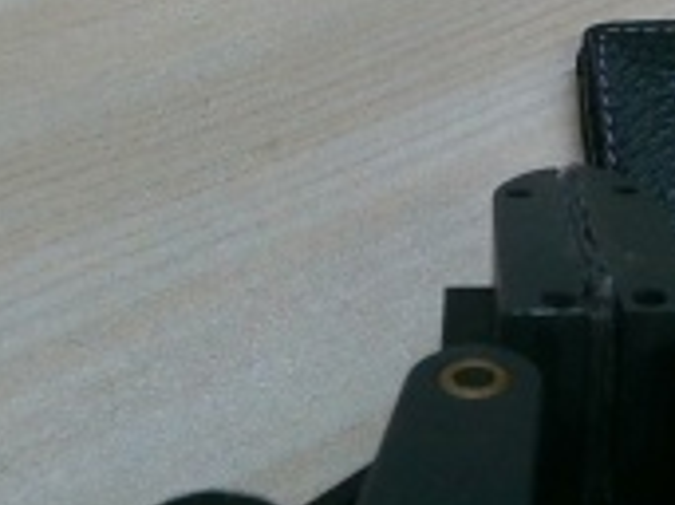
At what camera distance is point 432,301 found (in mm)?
119

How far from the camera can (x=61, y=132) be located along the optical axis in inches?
5.29

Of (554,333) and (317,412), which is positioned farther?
(317,412)

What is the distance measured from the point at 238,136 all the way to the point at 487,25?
0.04 meters

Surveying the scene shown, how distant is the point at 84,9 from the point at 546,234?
0.09 meters

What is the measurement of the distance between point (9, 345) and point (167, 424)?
24mm

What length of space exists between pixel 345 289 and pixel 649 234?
5.1cm

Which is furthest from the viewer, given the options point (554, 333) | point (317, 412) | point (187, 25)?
point (187, 25)

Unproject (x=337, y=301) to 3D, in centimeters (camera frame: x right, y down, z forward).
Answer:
(0.1, 0.7, 12.1)

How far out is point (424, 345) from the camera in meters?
0.12

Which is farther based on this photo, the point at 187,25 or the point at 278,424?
the point at 187,25

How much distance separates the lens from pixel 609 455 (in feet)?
0.25

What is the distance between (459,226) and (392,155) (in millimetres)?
15

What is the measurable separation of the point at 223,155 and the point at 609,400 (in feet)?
0.24

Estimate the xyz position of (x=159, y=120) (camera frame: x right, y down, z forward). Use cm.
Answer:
(-2.6, -2.0, 13.4)

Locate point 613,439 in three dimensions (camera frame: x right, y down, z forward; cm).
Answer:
(2.4, 1.7, 7.4)

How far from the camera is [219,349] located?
0.397 ft

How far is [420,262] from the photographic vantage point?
122 mm

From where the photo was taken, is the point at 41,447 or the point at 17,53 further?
the point at 17,53

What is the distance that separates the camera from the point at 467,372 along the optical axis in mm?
71

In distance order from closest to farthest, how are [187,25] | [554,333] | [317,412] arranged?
[554,333]
[317,412]
[187,25]

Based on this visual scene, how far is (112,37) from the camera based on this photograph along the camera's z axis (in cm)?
13.9

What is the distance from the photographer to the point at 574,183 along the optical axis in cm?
9.3
